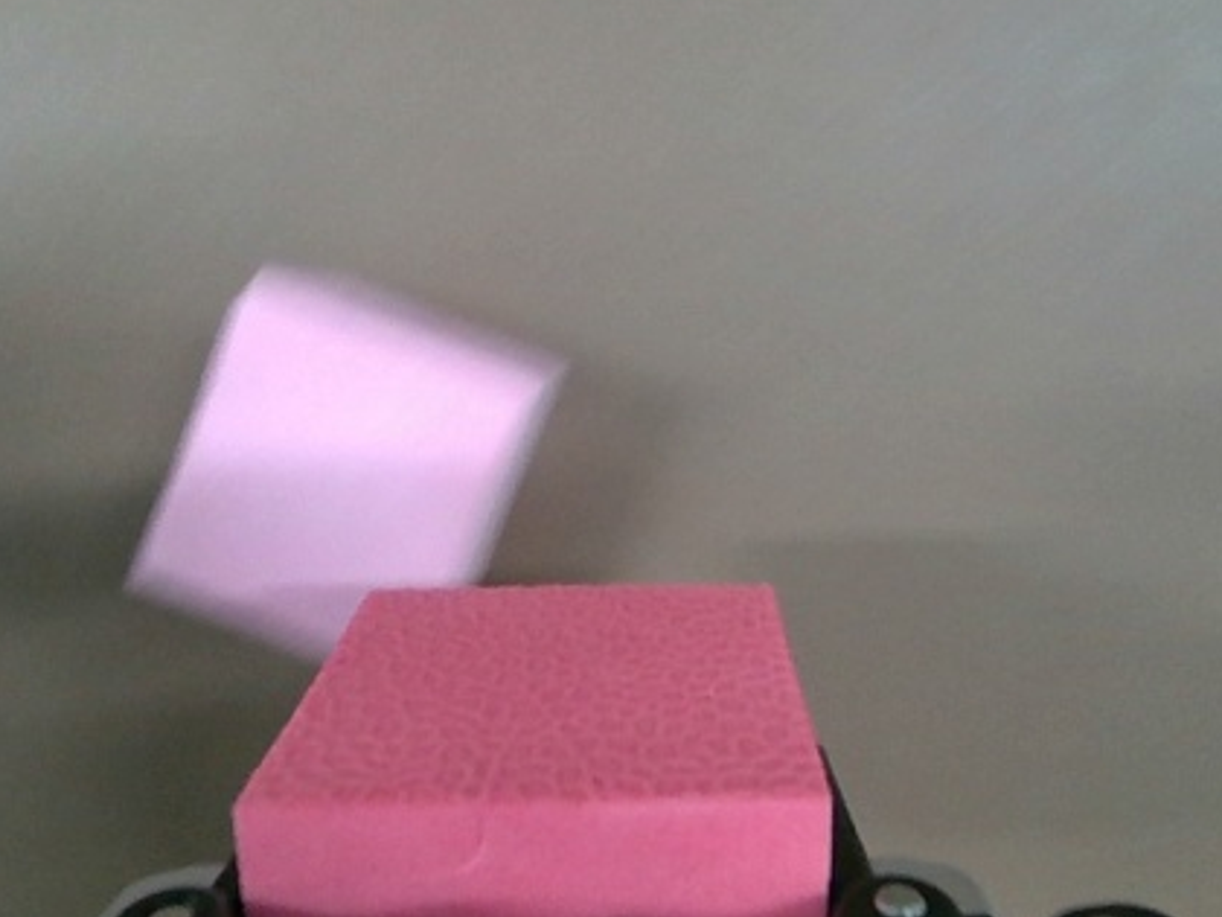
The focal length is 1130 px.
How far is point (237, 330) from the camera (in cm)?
21.3
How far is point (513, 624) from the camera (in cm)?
15.2
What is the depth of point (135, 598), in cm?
28.1
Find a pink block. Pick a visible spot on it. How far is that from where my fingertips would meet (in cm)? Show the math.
Where the fingertips would meet: pixel (567, 787), depth ≈ 16.4 cm
Pink block: pixel (533, 822), depth ≈ 10.9 cm
Ahead = object depth − fingertip depth = 10.9 − 16.4 = -5.5 cm
Right of the fingertips ≈ 0.0 cm
Down from the fingertips ≈ -1.6 cm
Straight-line distance = √(ahead² + right² + down²) = √((-5.5)² + 0.0² + (-1.6)²) = 5.7 cm
